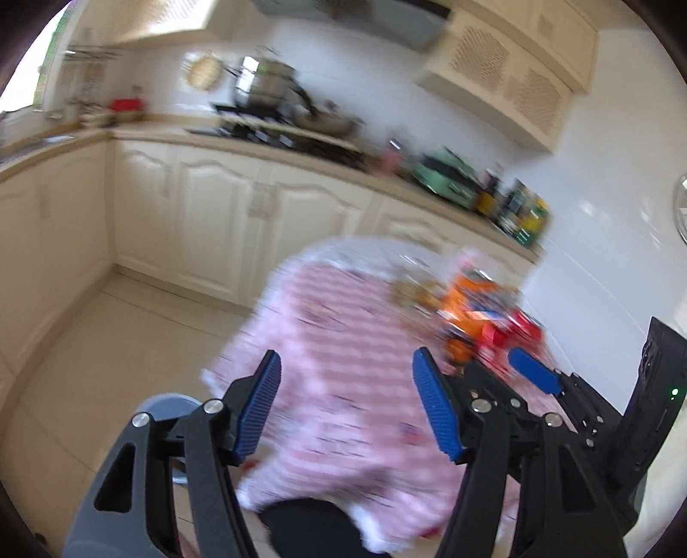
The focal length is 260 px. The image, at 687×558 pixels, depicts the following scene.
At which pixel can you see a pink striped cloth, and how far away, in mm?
[344,344], 296 mm

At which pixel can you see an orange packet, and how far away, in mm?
(468,309), 364 mm

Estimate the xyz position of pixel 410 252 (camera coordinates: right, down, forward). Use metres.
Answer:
(0.151, -0.083, 0.609)

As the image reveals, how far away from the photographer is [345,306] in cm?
35.3

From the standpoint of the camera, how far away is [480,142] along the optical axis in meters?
1.210

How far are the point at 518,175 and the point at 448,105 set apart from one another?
1.851 ft

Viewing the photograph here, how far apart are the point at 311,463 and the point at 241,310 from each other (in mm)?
1065

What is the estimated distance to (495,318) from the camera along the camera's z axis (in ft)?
1.064

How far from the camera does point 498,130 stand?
45.36 inches

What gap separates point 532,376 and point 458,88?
122.0 centimetres

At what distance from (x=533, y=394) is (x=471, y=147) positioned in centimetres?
139.1

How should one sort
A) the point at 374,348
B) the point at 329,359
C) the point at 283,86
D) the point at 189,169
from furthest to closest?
1. the point at 283,86
2. the point at 189,169
3. the point at 374,348
4. the point at 329,359

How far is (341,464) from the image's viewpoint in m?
0.211

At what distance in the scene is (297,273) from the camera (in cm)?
38.3

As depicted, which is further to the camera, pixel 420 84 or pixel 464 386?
pixel 420 84

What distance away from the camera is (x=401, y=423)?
22.8cm

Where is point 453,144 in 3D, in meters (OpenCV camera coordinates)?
(0.597, -0.792, 1.230)

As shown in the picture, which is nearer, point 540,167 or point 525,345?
point 525,345

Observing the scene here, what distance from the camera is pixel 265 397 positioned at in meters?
0.093
